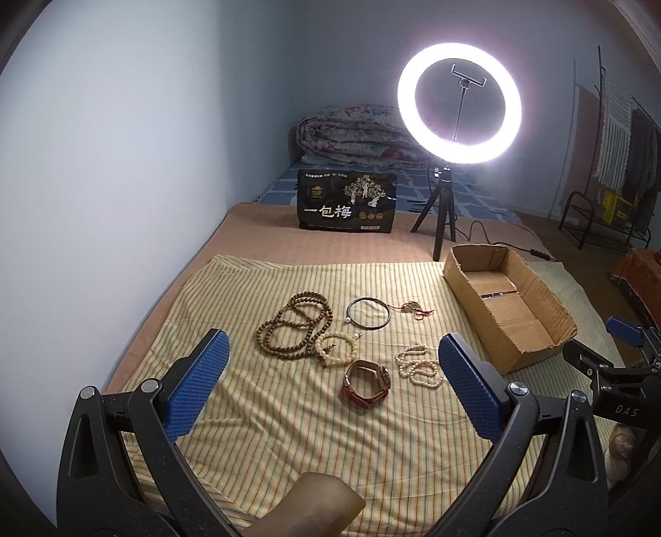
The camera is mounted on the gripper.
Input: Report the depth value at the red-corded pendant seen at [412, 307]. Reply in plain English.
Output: It's about 39.7cm away.
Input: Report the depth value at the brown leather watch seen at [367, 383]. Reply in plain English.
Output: It's about 29.6cm away.
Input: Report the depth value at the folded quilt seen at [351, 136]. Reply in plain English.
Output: It's about 114.4cm away.
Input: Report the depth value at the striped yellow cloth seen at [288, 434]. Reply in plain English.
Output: It's about 23.8cm away.
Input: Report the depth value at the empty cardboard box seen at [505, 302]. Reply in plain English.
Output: It's about 39.8cm away.
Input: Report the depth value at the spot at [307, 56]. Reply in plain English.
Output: It's about 117.5cm away.
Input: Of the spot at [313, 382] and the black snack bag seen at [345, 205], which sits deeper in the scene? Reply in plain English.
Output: The farther one is the black snack bag seen at [345, 205].
